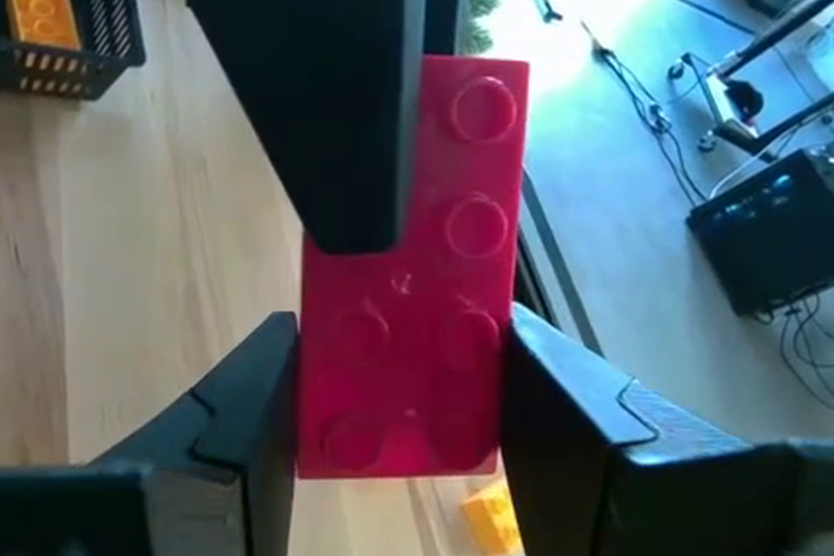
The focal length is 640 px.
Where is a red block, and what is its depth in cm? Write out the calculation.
Location: (406, 324)
Endpoints: (392, 477), (424, 59)
Apparent span = sqrt((424 - 392)^2 + (477 - 59)^2) = 419 px
Real span: about 6.0 cm
Depth = focal length * real span / apparent span = 640 * 6.0 / 419 = 9.2 cm
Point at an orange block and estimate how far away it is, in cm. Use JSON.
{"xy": [40, 8], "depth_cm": 36.9}
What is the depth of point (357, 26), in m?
0.07
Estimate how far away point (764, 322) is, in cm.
252.1
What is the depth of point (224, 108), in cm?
43.8
